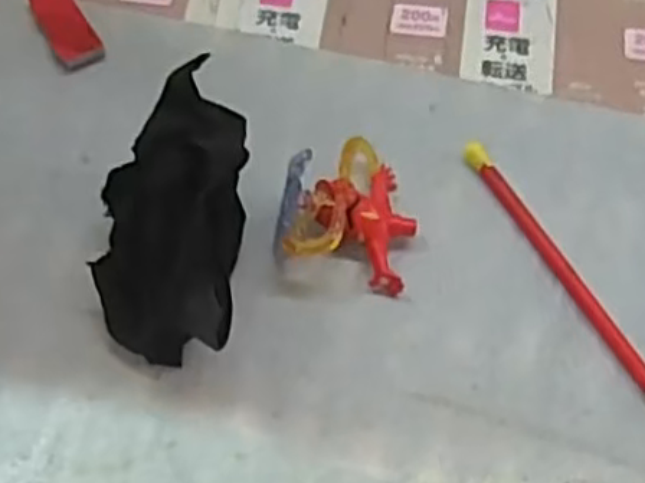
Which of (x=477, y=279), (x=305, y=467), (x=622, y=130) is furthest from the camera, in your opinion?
(x=622, y=130)

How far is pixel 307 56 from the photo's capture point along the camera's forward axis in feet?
1.26

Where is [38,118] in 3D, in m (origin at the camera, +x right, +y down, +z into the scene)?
(-0.114, -0.049, 0.363)

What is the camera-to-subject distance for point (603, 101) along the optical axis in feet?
1.23

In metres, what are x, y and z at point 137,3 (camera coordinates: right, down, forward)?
(-0.080, -0.103, 0.394)

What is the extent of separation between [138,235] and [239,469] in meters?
0.09

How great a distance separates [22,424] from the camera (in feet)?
1.00

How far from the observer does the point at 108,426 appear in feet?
1.00

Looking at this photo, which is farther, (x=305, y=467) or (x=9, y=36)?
(x=9, y=36)

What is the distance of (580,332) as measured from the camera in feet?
1.07

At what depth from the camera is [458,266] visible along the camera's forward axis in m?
0.34

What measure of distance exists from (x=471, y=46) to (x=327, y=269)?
12.0cm

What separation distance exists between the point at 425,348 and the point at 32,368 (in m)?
0.14

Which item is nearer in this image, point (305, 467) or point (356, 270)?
point (305, 467)

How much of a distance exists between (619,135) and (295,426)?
0.17m

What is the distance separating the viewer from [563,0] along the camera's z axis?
0.40 m

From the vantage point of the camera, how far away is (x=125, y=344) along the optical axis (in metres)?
0.31

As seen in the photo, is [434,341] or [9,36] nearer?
[434,341]

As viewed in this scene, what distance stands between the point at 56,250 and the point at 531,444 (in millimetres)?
182

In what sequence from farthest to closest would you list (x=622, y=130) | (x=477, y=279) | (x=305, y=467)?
(x=622, y=130), (x=477, y=279), (x=305, y=467)

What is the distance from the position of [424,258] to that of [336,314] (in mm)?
39

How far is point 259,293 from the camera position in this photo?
332mm

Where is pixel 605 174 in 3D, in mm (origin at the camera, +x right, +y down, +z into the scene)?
(107, -25, 357)
